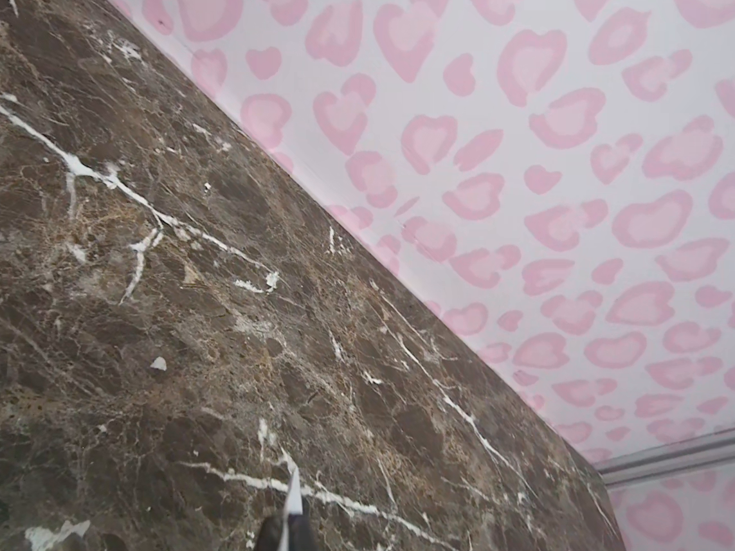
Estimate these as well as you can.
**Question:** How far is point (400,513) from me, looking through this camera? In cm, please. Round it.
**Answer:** 36

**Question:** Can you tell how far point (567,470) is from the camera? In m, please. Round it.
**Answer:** 0.68

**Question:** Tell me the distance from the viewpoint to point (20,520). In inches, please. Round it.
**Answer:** 6

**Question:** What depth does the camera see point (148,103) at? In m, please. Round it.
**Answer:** 0.36

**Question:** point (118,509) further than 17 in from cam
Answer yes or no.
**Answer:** no

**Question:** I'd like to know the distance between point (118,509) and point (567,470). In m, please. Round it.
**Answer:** 0.65

